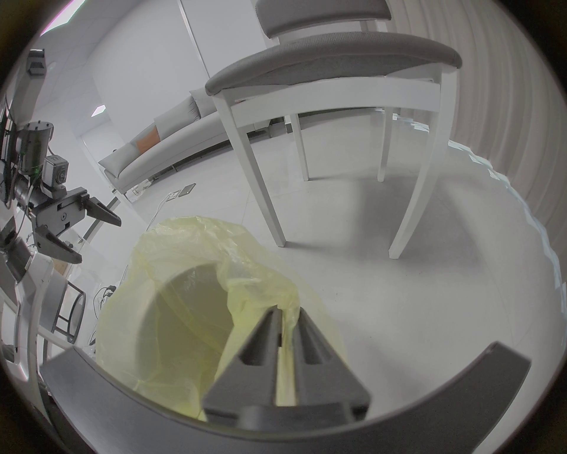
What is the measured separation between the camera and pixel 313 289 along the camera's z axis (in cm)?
36.1

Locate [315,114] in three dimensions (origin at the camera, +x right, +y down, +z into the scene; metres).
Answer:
(0.459, -1.579, 1.827)

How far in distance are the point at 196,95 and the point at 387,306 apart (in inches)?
95.85

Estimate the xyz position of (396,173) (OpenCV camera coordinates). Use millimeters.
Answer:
(517, -243, 572)

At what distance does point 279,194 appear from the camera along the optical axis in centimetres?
67.1

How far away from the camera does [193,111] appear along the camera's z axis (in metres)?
1.474

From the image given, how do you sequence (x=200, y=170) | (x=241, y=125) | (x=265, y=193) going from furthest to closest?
(x=200, y=170)
(x=265, y=193)
(x=241, y=125)

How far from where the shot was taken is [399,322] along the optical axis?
0.822 feet

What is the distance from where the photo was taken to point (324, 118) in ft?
5.050

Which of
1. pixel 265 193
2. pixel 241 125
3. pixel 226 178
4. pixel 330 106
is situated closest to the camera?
pixel 330 106

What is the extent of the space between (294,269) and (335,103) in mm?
377

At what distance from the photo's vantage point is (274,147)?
1.142 m

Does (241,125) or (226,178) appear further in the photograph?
(226,178)

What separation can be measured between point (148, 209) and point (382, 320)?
167.6 centimetres

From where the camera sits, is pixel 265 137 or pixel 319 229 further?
pixel 265 137

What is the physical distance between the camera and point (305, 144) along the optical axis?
3.380 feet

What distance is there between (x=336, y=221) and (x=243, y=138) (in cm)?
36.9

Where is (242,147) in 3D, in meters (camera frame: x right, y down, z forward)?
(-0.073, -0.148, 0.258)

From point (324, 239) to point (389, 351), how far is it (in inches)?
13.18

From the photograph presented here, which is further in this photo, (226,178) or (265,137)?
(265,137)

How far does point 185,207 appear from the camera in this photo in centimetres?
85.7

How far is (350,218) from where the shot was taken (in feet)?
1.570

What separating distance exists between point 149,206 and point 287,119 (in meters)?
1.547
